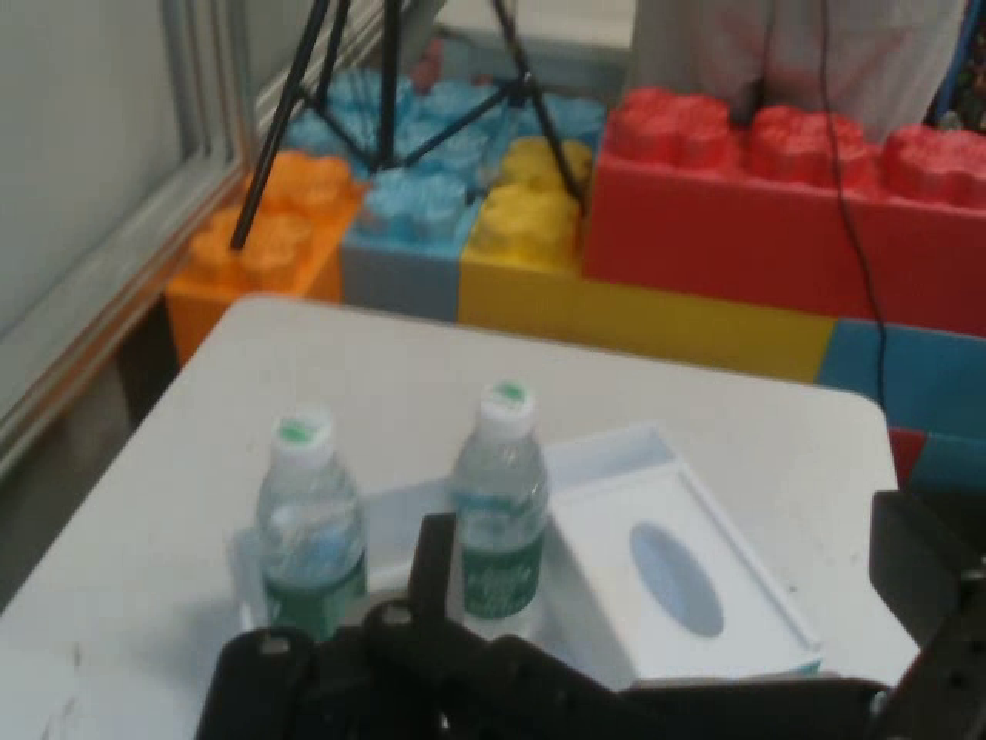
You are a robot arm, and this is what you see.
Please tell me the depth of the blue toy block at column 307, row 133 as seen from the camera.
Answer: 1.293 metres.
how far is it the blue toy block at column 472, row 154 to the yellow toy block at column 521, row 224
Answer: 0.185 metres.
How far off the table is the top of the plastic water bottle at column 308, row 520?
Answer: 0.189 metres.
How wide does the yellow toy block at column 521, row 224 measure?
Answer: 0.122 metres.
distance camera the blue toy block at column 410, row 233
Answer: 1.142 metres.
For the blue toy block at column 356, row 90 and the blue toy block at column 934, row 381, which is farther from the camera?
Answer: The blue toy block at column 356, row 90.
